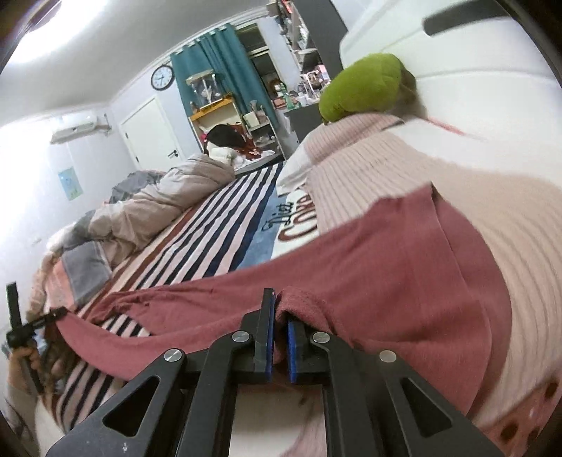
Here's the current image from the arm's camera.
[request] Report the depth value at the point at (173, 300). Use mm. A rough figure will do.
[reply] 392 mm
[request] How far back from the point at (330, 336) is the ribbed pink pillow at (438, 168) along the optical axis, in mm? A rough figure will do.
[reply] 174 mm
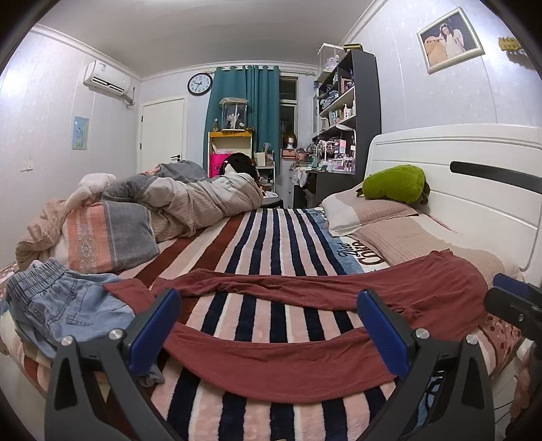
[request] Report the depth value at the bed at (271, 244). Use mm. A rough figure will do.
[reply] 839 mm
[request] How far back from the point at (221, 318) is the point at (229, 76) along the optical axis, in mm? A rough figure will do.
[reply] 2123 mm
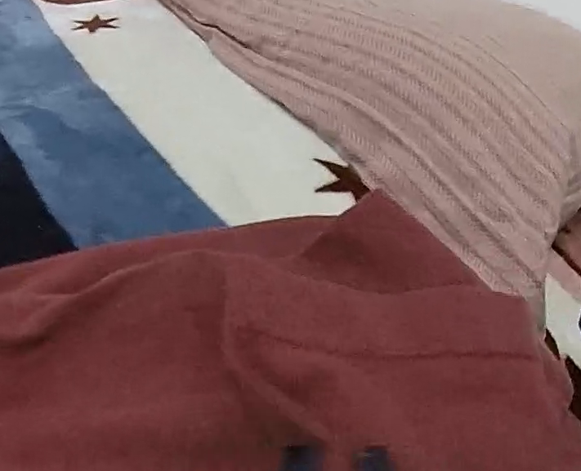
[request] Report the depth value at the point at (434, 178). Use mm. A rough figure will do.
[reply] 254 mm
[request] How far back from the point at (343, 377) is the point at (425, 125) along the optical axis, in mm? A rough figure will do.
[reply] 133 mm
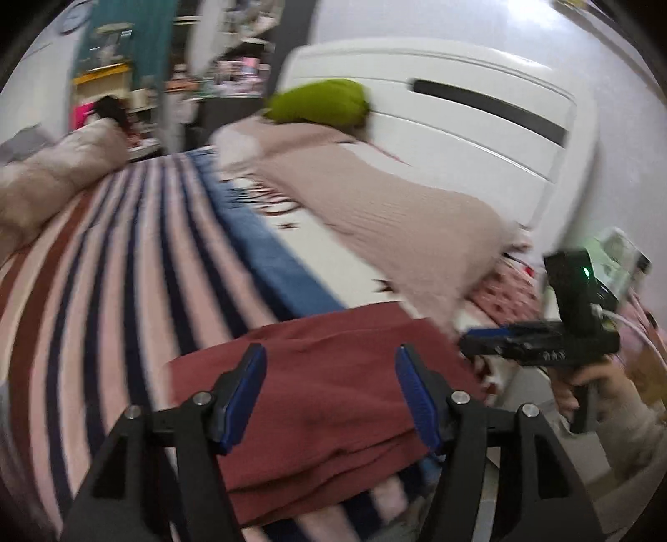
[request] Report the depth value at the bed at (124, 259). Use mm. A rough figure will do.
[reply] 350 mm
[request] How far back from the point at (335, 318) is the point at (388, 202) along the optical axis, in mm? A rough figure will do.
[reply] 183 mm
